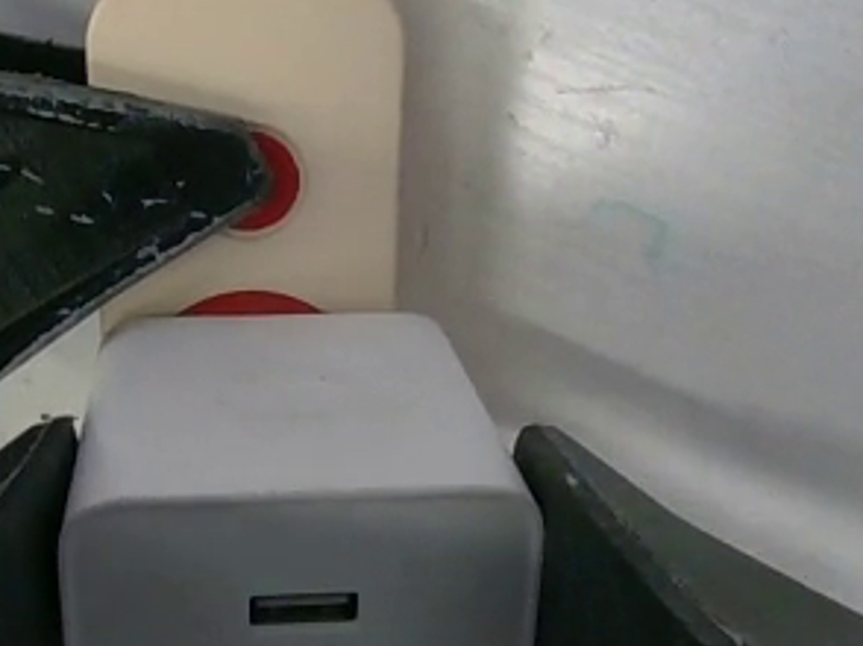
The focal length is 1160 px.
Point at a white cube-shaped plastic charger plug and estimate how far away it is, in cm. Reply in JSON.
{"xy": [303, 538], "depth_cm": 12.2}
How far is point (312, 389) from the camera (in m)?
0.15
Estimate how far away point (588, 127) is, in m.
0.18
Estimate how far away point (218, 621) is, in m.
0.12
